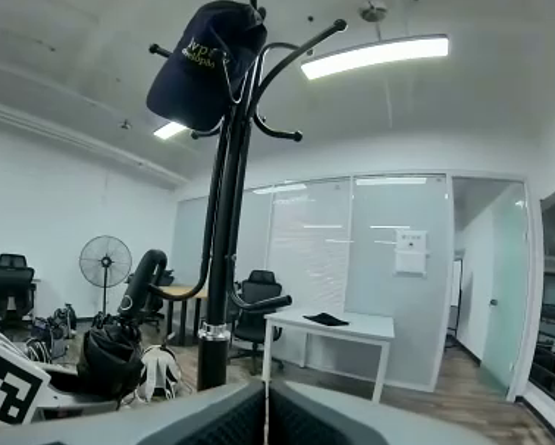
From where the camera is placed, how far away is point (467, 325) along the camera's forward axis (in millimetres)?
2847

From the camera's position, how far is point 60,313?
1.998m

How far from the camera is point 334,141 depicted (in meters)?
3.016

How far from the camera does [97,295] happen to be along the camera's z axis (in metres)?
2.822

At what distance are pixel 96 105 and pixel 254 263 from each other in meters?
3.224

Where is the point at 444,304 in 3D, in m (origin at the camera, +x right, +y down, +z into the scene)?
(1.760, 0.777, 1.908)

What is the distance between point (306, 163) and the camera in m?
3.134

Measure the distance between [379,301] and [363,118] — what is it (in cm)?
236.8

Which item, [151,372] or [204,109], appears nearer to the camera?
[204,109]

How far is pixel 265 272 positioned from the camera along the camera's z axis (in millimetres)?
2785

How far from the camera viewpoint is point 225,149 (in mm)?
368

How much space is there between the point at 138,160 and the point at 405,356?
465.5cm

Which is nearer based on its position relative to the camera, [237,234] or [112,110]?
[237,234]

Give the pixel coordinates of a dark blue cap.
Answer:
[204, 58]

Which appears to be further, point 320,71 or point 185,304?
point 185,304

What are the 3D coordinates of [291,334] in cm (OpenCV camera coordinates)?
(18.8, 138.6, 252.9)

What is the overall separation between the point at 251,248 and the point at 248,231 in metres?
0.277

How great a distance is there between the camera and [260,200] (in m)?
3.321
